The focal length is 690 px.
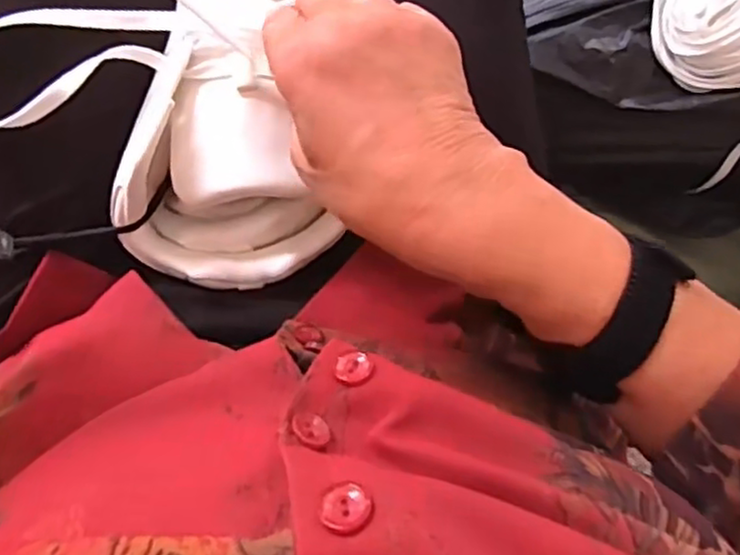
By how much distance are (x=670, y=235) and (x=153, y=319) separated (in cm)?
68.5

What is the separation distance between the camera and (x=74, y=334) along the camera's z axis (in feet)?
1.021

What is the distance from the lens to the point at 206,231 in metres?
0.359

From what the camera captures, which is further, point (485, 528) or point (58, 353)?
point (58, 353)

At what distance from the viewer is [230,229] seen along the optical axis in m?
0.359

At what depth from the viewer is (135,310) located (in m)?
0.312

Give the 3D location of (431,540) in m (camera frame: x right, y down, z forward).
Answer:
(0.015, 0.060, 0.170)

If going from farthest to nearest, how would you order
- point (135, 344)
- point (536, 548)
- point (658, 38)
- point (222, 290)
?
point (658, 38) → point (222, 290) → point (135, 344) → point (536, 548)

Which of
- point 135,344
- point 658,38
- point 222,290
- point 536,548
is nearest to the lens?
point 536,548

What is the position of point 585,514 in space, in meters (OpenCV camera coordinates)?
(0.059, 0.063, 0.195)

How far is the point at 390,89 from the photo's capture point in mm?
252

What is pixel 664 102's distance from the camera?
651mm

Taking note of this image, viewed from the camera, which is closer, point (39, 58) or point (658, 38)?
point (39, 58)

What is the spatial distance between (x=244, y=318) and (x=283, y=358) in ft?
0.355

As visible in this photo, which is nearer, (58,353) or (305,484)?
(305,484)

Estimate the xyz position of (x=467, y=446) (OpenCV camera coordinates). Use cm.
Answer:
(3.0, 5.0, 21.8)

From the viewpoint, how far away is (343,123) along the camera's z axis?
254mm

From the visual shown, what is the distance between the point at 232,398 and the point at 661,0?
61.2 centimetres

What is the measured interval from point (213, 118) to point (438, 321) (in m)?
0.156

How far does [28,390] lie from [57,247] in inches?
2.95

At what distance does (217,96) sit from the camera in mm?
330

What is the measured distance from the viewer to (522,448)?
0.217 metres

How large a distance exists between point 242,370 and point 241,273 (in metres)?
0.114
